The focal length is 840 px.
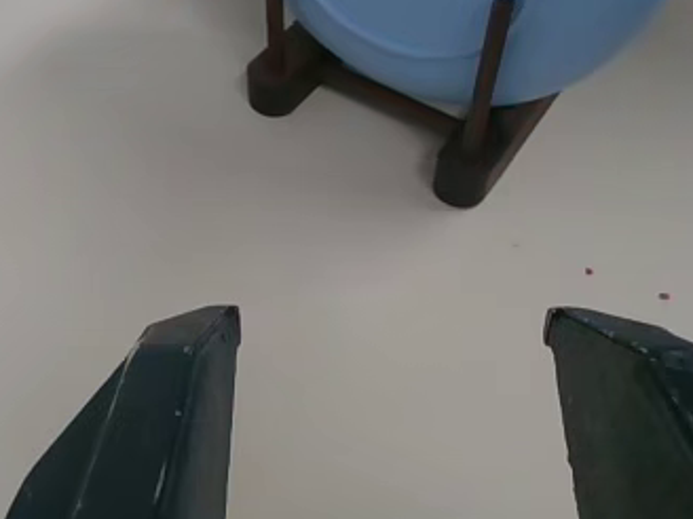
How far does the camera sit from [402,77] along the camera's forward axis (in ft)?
1.05

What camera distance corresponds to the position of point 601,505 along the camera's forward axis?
86 mm

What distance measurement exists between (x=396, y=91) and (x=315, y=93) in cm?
3.5

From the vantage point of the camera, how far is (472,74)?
301mm

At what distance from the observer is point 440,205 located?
0.33 metres

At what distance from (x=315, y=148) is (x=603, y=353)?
262 millimetres

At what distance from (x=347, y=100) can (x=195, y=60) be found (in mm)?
71

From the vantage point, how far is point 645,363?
7.9 centimetres

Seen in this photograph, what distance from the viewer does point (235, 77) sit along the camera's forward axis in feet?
1.20

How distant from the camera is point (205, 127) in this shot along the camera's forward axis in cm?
34.5

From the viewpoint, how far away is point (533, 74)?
0.963 ft

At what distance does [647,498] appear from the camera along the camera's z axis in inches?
2.95

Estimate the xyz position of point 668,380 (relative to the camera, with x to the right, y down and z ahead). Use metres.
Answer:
(0.029, 0.011, 0.076)

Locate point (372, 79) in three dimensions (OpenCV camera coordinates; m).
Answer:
(0.011, -0.079, 0.364)

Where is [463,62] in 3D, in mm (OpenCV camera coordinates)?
(42, -71, 299)
